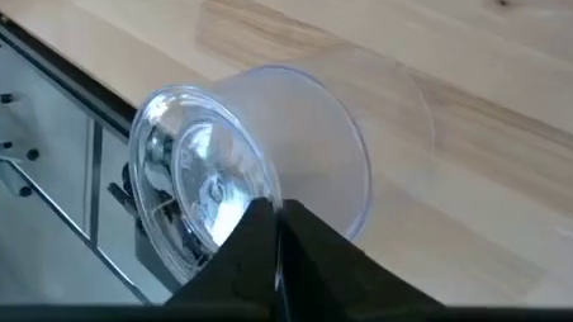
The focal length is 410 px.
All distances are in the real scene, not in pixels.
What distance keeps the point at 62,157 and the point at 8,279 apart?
6.500 feet

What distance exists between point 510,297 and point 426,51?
0.097 m

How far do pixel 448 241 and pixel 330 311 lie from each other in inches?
4.78

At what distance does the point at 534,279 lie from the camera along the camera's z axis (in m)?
0.159

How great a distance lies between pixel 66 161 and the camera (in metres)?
2.105

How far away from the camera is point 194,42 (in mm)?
215

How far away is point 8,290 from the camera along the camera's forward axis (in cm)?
343.2

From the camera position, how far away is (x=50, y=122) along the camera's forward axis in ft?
6.859

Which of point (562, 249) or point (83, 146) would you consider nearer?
point (562, 249)

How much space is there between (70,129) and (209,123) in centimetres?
215.8

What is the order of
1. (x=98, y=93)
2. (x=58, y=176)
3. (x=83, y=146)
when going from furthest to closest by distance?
(x=58, y=176) > (x=83, y=146) > (x=98, y=93)

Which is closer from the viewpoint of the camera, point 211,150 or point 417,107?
point 211,150

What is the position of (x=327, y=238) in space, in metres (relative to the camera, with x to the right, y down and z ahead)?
(0.008, 0.015, 0.081)

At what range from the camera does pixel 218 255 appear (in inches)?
2.83

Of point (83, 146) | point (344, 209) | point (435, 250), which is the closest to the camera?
point (344, 209)

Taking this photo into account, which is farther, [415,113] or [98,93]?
[98,93]

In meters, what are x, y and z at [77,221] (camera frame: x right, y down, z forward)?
(-1.193, 0.345, 2.250)

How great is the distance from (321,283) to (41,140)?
2.577m

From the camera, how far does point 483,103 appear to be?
0.147 m

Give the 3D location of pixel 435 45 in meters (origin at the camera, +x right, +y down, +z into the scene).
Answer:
(0.052, -0.041, 0.150)

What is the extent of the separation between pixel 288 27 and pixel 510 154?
99mm

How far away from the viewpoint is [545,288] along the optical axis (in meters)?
0.157

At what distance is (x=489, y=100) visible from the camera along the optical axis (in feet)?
0.479
